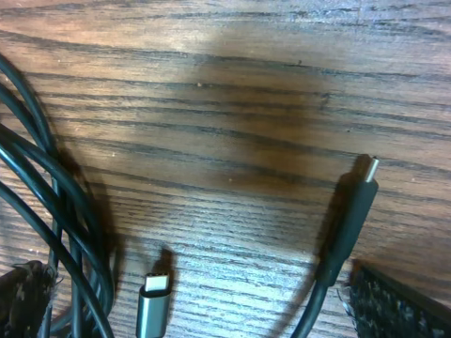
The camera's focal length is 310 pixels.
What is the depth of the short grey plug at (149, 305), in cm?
11.0
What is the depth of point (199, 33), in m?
0.090
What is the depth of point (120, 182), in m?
0.108
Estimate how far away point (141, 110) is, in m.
0.100
